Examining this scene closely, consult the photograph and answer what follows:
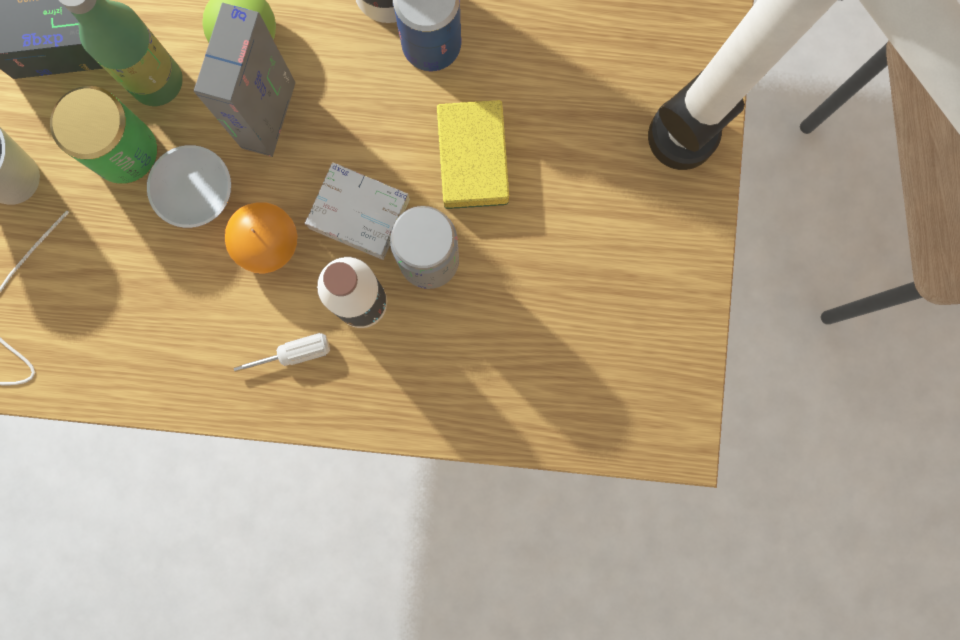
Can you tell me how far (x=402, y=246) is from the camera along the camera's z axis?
3.151 ft

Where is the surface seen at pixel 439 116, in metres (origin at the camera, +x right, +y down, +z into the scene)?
(-0.043, -0.216, 1.077)

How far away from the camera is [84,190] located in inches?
43.32

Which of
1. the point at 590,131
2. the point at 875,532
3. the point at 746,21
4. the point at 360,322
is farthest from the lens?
the point at 875,532

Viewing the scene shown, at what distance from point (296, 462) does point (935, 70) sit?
1511 millimetres

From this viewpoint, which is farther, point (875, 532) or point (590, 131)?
point (875, 532)

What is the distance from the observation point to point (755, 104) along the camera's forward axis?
201.2cm

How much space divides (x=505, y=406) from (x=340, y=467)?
92.3cm

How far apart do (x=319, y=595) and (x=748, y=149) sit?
1.196m

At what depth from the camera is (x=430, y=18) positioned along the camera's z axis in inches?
39.21

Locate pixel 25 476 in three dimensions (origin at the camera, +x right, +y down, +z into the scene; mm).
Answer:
(-864, 297, 1929)

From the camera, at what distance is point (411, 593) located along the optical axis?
1909mm

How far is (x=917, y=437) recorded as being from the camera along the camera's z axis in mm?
1945

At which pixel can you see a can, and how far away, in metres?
[429, 32], 1.002 metres

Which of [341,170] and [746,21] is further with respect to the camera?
[341,170]

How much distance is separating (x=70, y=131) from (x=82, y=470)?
110.6cm

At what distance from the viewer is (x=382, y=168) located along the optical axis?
1.105m

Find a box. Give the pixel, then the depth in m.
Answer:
(357, 210), 1.069 m

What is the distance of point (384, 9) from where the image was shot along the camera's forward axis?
1.086m
